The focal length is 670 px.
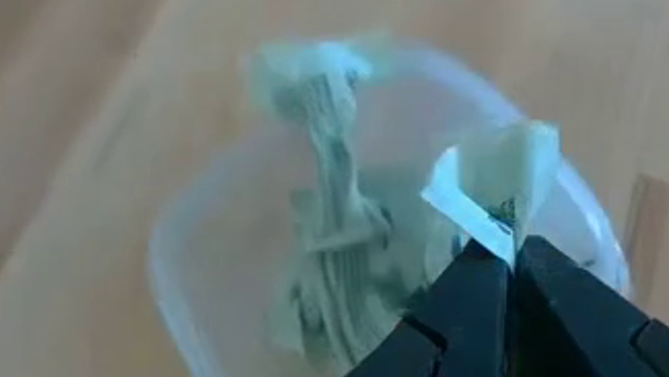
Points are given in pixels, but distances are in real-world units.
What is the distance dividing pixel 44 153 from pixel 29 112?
0.019 m

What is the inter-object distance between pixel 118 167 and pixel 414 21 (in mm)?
108

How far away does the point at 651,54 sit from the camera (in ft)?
0.648

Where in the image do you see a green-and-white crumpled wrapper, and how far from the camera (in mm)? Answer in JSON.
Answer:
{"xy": [501, 182], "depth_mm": 106}

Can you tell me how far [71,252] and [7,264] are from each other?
2.1cm

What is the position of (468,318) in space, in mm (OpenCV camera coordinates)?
(15, 15, 75)

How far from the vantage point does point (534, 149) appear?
0.107m

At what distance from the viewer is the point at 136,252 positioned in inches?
8.60

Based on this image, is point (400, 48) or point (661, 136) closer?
point (661, 136)

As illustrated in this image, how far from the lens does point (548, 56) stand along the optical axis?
0.207 metres

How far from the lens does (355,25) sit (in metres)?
0.232

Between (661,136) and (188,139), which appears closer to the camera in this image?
(661,136)

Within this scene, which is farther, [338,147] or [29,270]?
[29,270]

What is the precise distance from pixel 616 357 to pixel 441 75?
6.18 inches

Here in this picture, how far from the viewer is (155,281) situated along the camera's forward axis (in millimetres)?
210

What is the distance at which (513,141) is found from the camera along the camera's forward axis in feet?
0.353

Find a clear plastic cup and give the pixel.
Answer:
[219,275]

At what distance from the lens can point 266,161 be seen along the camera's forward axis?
21.5 cm

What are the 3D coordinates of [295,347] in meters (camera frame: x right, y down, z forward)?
(-0.009, 0.038, 0.170)
